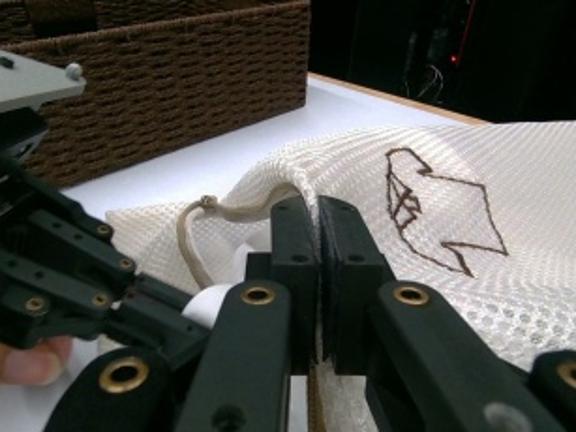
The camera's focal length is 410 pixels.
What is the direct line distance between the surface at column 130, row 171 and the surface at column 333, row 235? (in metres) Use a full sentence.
From the surface at column 130, row 171 to the surface at column 333, row 235 it is 0.330 metres.
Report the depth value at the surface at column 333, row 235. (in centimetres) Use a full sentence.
In camera coordinates, the surface at column 333, row 235 has a depth of 8.9 centimetres.
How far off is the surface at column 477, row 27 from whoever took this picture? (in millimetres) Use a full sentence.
Along the camera's viewing axis, the surface at column 477, row 27 is 1592 millimetres out.
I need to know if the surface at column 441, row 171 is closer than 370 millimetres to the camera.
Yes
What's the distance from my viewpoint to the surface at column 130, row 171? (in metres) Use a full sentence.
The distance from the camera to the surface at column 130, row 171 is 0.375 metres.
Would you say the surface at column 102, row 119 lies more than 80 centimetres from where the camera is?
No
